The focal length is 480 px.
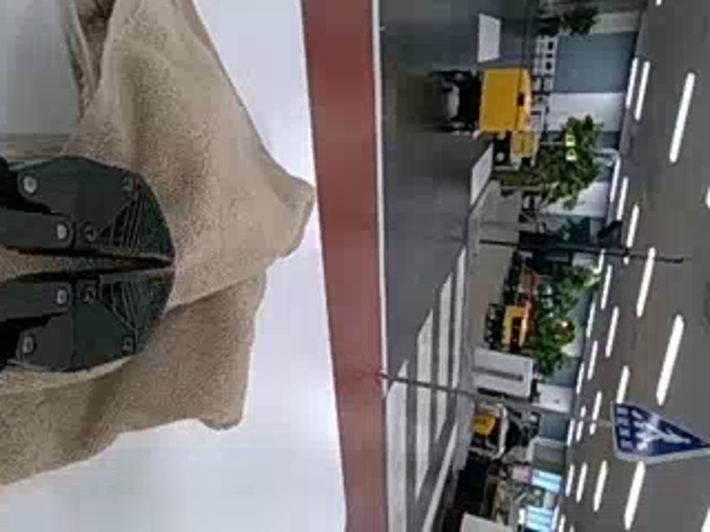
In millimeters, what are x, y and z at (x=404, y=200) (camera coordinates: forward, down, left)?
(3770, -511, -384)

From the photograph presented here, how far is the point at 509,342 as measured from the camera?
897.9cm

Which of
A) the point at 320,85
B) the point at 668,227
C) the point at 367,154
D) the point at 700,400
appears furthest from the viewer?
the point at 668,227

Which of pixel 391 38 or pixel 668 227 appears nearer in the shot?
pixel 391 38

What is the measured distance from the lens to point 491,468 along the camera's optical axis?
872.4 cm

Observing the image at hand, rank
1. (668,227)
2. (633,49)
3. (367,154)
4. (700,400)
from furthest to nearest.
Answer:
(633,49), (668,227), (700,400), (367,154)

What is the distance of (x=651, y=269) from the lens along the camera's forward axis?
26.152ft

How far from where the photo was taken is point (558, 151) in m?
8.791

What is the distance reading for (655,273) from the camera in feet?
25.358

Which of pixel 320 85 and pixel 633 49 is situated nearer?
pixel 320 85

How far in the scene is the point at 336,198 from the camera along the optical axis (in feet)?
8.257

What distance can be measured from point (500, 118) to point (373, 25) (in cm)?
206.4

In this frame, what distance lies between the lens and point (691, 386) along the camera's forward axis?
5382 mm

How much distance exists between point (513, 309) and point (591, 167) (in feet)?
9.341

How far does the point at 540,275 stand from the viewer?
43.886ft

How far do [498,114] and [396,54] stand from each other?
1600mm

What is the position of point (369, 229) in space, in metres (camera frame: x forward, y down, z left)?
(3.064, -0.233, -0.088)

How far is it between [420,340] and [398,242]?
1.476m

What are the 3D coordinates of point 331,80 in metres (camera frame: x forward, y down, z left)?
(2.304, -0.894, 0.114)

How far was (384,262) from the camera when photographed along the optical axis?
345.8 cm

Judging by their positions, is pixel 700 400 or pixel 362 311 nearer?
pixel 362 311

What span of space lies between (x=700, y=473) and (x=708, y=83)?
466.6 centimetres

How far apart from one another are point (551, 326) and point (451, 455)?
14.788 ft
